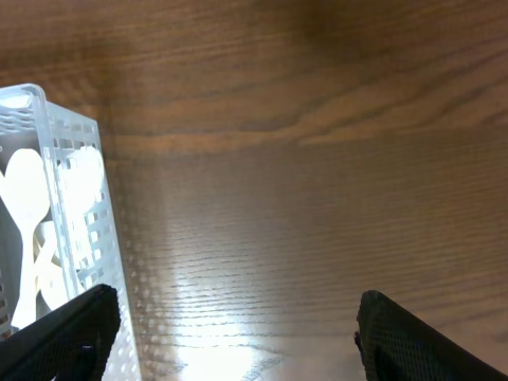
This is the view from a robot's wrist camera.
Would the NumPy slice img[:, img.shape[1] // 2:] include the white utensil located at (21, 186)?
No.
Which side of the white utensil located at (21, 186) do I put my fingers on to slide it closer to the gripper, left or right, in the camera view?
Left.
